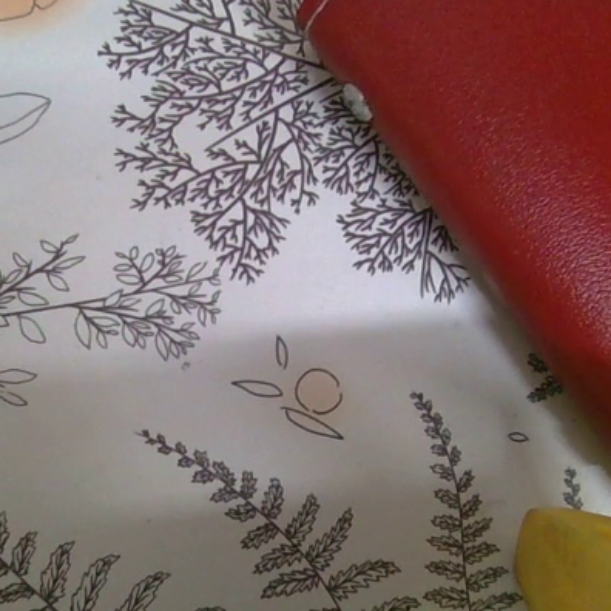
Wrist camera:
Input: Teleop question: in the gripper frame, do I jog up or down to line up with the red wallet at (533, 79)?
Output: up
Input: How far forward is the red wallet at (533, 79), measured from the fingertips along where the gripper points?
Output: 0.022 m
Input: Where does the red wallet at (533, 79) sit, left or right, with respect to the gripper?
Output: right
